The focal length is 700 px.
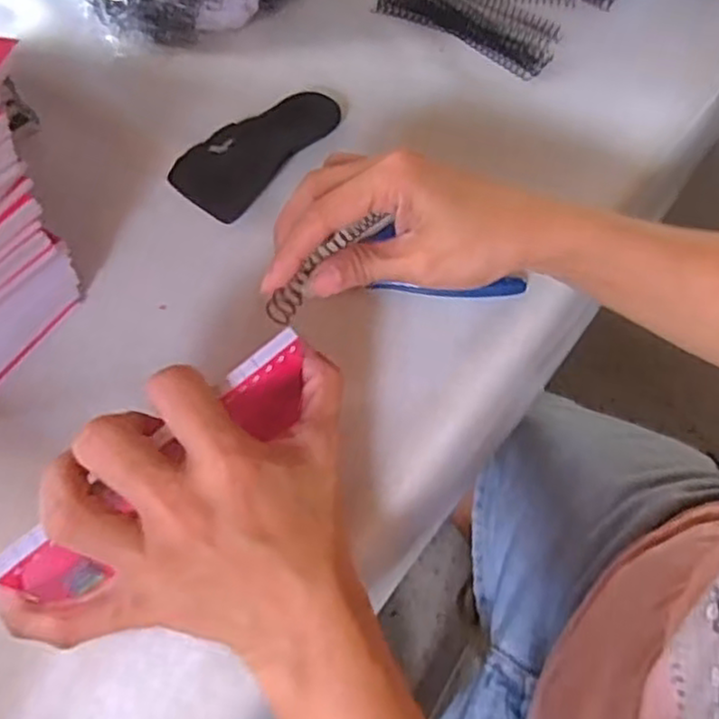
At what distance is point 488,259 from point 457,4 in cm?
33.3

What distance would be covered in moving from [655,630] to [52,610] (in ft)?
0.925

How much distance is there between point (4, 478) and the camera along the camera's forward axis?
37.3cm

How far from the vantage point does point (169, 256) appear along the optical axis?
0.434m

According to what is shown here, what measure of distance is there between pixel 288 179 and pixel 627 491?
314mm

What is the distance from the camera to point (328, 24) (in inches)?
20.40

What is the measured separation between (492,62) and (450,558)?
30.23 inches

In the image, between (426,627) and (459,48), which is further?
(426,627)

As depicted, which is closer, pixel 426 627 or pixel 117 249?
pixel 117 249

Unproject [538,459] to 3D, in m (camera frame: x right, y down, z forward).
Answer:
(0.136, 0.067, 0.537)

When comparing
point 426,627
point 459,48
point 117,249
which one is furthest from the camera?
point 426,627

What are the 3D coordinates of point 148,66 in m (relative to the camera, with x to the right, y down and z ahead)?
(-0.158, -0.224, 0.511)

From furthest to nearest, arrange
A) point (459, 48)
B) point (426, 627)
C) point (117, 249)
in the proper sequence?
point (426, 627), point (459, 48), point (117, 249)

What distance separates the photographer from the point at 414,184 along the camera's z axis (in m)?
0.298

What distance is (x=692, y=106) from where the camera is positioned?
1.613ft

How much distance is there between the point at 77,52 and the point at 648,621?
52.6 cm

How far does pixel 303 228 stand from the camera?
313 mm

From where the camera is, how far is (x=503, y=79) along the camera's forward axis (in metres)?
0.494

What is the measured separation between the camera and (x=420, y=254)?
310mm

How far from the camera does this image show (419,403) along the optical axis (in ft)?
1.257

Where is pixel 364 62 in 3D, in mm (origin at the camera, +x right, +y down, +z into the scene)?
(4, -230, 505)

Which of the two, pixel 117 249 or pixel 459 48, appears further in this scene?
pixel 459 48

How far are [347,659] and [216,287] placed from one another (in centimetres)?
21.1
